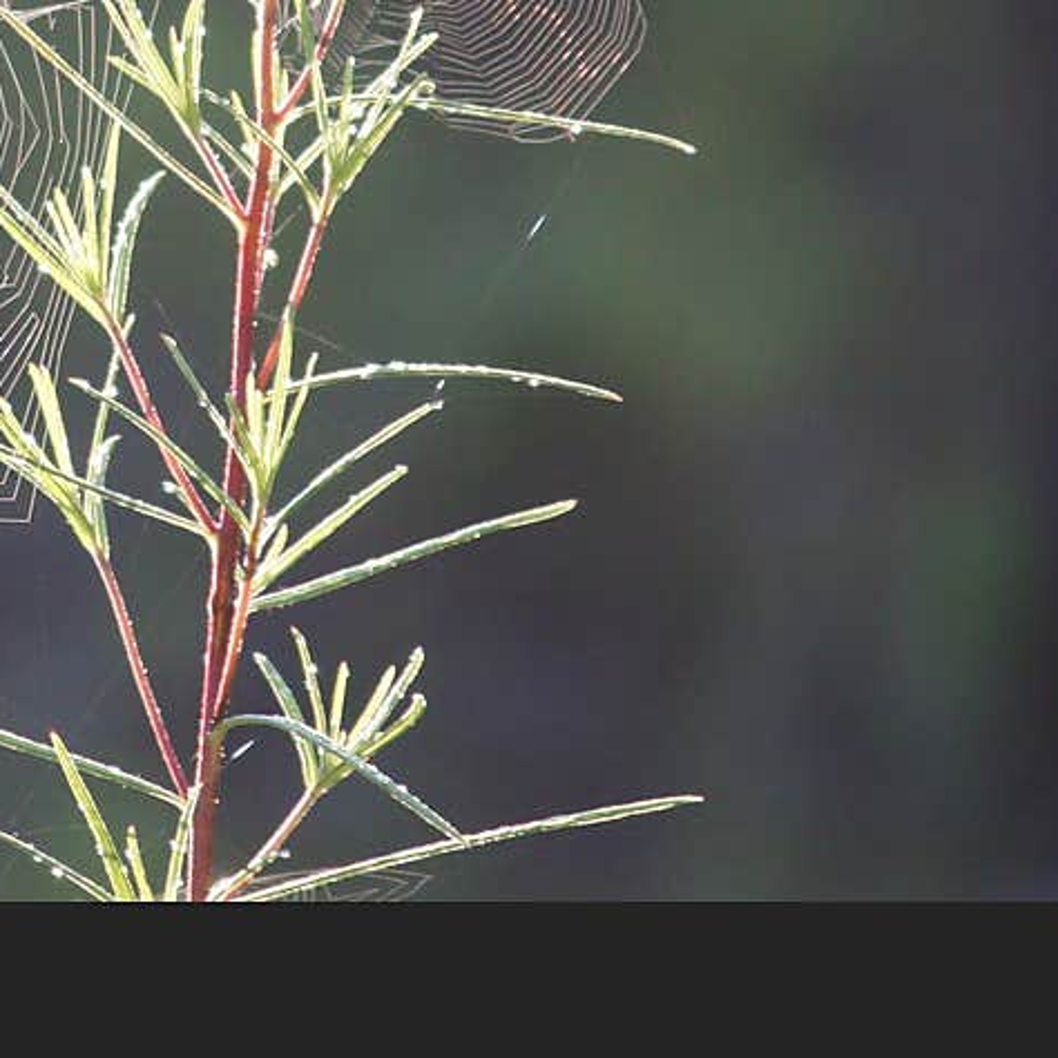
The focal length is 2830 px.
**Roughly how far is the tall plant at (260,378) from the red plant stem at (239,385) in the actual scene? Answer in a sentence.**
The estimated distance from the red plant stem at (239,385) to the tall plant at (260,378) is 1.9 centimetres.

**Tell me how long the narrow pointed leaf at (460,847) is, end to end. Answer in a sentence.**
End to end, the narrow pointed leaf at (460,847) spans about 6.4 centimetres.

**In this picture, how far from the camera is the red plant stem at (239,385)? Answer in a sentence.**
The depth of the red plant stem at (239,385) is 37.6 centimetres.

